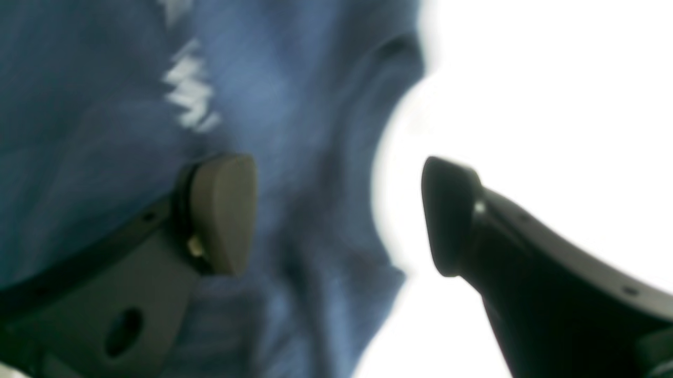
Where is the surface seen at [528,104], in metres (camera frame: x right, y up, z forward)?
(0.120, 0.054, 0.181)

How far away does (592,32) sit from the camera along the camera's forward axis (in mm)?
180

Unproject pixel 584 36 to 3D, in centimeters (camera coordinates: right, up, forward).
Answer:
(15.7, 9.7, 18.0)

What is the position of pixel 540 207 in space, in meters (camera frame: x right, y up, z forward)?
(0.132, -0.012, 0.186)

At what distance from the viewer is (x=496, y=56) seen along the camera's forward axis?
17.8 centimetres

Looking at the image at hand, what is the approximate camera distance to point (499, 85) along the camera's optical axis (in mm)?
179

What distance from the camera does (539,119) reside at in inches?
7.16

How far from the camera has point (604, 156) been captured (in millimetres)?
185

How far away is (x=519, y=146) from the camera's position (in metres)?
0.182

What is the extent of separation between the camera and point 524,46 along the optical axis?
0.587 feet

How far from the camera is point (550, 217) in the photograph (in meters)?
0.186

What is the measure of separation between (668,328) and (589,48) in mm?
210

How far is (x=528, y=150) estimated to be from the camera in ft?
0.599
